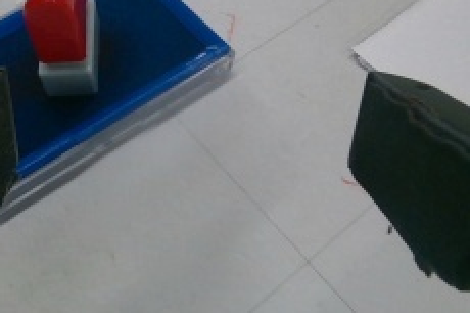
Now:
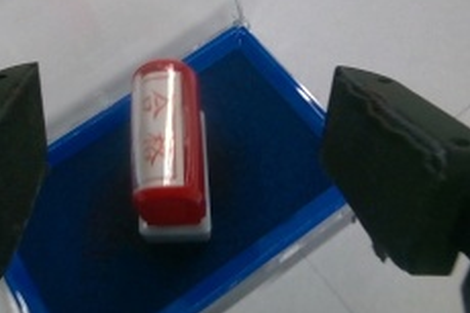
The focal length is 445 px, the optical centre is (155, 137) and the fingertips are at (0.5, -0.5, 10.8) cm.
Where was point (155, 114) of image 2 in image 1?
out of view
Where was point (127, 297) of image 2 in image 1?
[27, 131]
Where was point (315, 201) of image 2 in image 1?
[180, 66]
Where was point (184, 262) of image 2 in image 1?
[75, 108]
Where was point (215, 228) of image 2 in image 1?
[101, 85]
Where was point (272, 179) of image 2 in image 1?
[149, 53]
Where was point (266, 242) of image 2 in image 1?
[140, 91]
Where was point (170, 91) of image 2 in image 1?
out of view
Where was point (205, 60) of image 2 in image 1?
out of view
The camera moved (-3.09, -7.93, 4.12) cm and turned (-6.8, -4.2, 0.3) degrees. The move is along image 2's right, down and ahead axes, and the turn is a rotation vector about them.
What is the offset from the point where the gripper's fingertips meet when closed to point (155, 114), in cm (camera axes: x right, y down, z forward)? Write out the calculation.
Match in image 1: out of view, so can't triangulate
Estimated depth ~ 11.8 cm
Right of the camera = (x - centre x) * depth / focal length = (155 - 155) * 11.8 / 445 = 0.0 cm
Down from the camera = (y - centre y) * depth / focal length = (114 - 137) * 11.8 / 445 = -0.6 cm
From the fingertips = (right, down, depth) - fingertips = (0.0, -0.6, 11.8) - (0.5, -0.5, 10.8) = (-0.5, -0.1, 1.0) cm
Would the fingertips close on that exact spot? maybe
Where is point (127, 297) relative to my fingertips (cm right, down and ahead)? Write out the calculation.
Match in image 1: (27, 131)
Lens distortion: small
With the camera's turn undone = (27, 131) rotated by (6.8, 4.2, -0.3) degrees = (61, 79)
Parallax in y = 79 - 297 = -218 px
Pixels from centre = 79 - 137 = -58 px
Depth = (focal length * move down - pixels from centre * move ahead) / parallax = (445 * (-7.93) - (-58) * 4.12) / (-218) = (-3528.85 - (-238.96)) / (-218) = -3289.89 / (-218) = 15.1 cm
Right of the camera = (x - centre x) * depth / focal length = (127 - 155) * 15.1 / 445 = -1.0 cm
Down from the camera = (y - centre y) * depth / focal length = (297 - 137) * 15.1 / 445 = 5.4 cm
From the fingertips = (right, down, depth) - fingertips = (-1.0, 5.4, 15.1) - (0.5, -0.5, 10.8) = (-1.5, 5.9, 4.3) cm
Would the fingertips close on that exact spot? no
